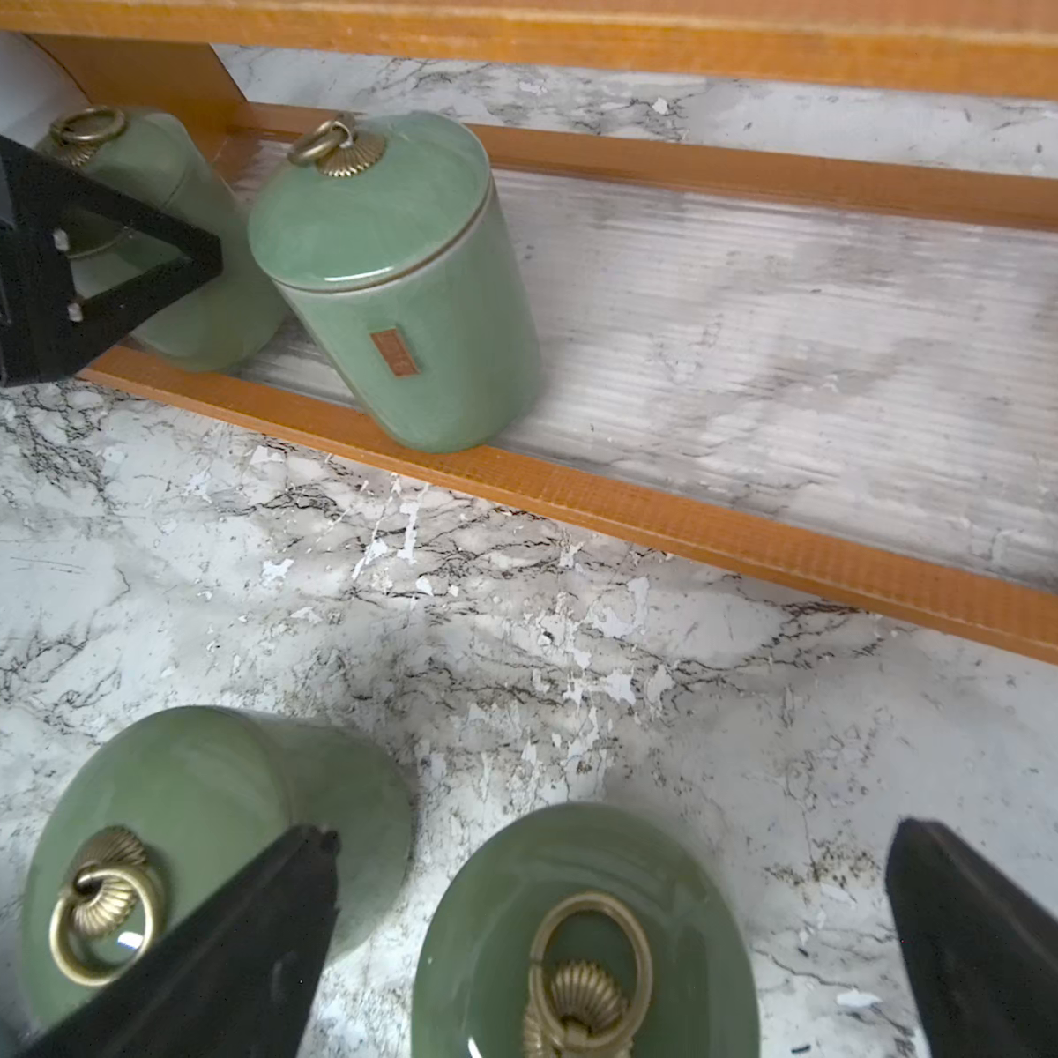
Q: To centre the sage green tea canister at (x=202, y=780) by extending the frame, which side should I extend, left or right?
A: left
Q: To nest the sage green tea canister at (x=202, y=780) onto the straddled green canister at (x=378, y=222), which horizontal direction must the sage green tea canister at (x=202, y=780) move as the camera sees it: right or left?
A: right
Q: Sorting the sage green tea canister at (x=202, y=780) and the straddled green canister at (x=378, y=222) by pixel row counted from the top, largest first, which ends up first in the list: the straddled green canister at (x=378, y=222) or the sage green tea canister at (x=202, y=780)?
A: the sage green tea canister
